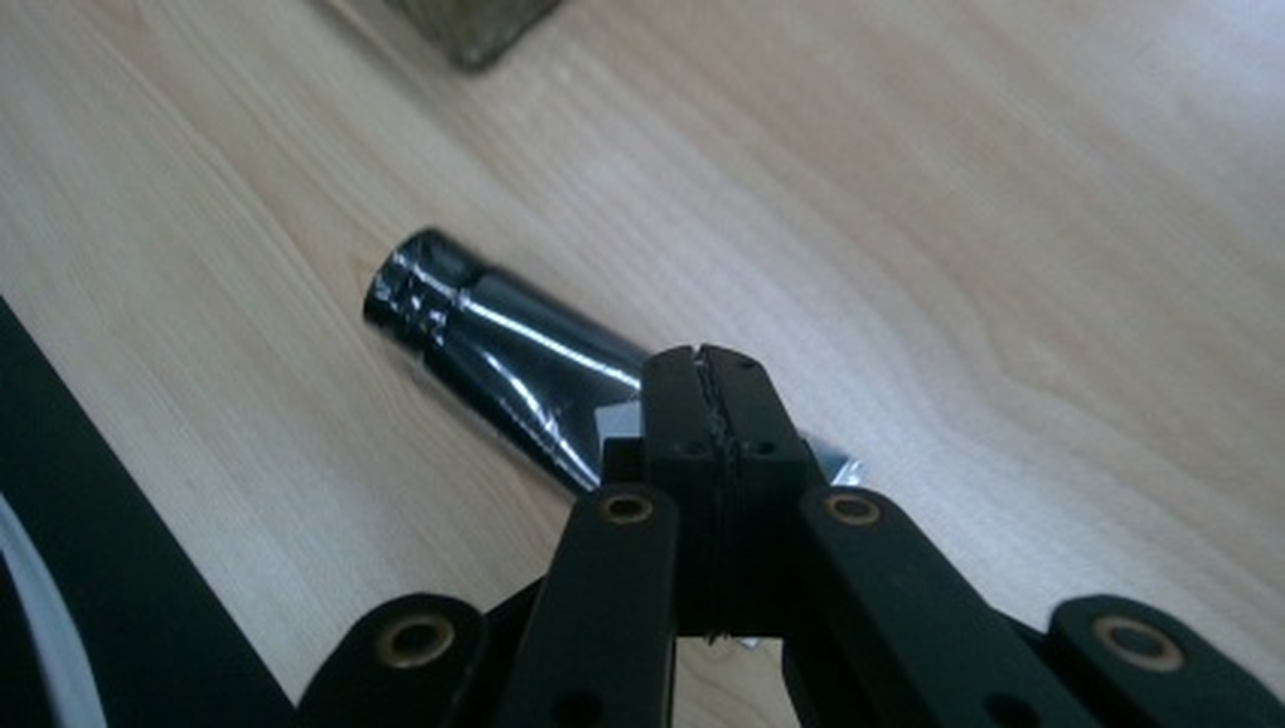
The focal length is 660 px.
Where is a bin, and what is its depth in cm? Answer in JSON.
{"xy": [468, 31], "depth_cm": 22.2}
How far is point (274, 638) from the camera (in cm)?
19.9
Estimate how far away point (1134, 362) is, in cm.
19.9
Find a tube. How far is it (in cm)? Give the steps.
Position in the image: (501, 356)
Edge pixels: (467, 402), (549, 301)
Apparent size = √((549 − 467)² + (402 − 301)²) = 130 px
True size ≈ 3.6 cm
Distance from the camera = focal length × true size / apparent size = 660 × 3.6 / 130 = 18.3 cm
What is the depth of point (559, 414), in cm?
18.0
